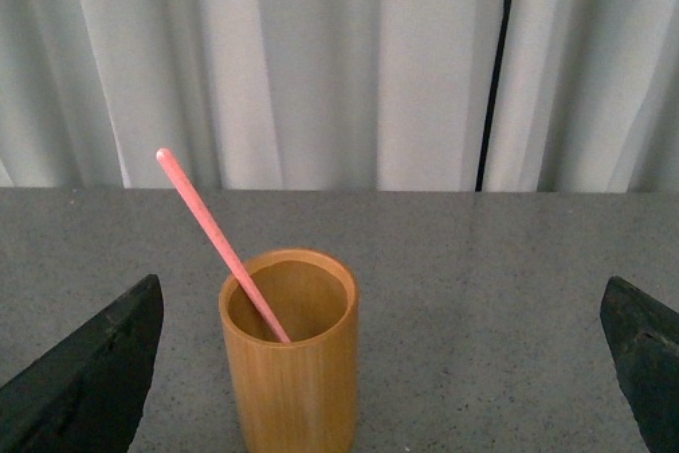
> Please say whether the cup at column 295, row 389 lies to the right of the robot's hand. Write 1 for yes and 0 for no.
0
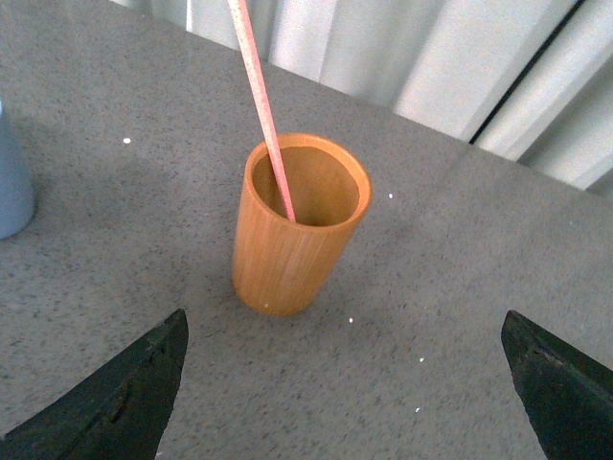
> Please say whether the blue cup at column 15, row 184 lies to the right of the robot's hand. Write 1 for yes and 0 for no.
0
